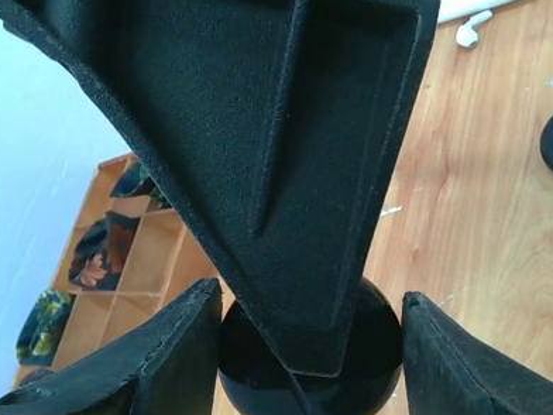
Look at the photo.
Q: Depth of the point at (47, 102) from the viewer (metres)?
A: Somewhere near 0.696 metres.
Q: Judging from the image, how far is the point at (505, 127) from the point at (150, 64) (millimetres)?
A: approx 311 millimetres
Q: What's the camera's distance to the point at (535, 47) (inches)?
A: Its depth is about 14.5 inches.
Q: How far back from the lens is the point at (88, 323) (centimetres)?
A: That's 59.9 centimetres.
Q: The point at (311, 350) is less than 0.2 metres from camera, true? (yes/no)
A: Yes
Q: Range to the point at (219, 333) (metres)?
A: Its depth is about 0.129 metres.
